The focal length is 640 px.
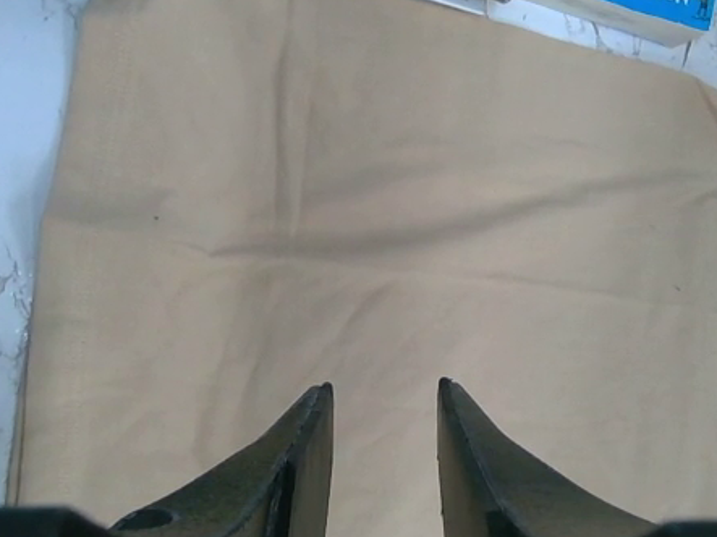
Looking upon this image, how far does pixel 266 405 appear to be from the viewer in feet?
1.090

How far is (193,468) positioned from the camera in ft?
1.056

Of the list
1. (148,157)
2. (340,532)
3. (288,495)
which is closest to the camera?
(288,495)

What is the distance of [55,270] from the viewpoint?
1.002 feet

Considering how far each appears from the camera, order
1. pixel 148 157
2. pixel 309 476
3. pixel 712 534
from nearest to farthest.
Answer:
pixel 712 534, pixel 309 476, pixel 148 157

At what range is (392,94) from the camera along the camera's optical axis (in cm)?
35.1

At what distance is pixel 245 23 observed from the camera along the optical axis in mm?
331

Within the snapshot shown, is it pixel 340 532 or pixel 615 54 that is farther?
pixel 615 54

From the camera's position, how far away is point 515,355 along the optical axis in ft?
1.217

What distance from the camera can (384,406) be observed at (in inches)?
13.77

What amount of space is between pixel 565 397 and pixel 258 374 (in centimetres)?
18.8

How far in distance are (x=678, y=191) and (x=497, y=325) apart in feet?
0.505

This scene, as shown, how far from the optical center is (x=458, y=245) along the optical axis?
14.24 inches

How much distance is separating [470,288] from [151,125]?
189 mm

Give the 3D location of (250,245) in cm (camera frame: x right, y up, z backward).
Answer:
(-5.5, 1.2, -33.0)

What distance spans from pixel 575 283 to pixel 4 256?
30.8 cm

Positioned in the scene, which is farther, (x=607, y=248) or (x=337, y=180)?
(x=607, y=248)

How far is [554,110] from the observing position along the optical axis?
0.378m

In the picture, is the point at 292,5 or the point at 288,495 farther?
the point at 292,5

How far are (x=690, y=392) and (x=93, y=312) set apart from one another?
366 millimetres

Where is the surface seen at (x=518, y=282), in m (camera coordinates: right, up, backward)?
(0.095, -0.008, -0.372)

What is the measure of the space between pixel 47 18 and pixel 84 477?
21.7cm

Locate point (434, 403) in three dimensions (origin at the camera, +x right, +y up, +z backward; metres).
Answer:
(0.044, -0.077, -0.357)
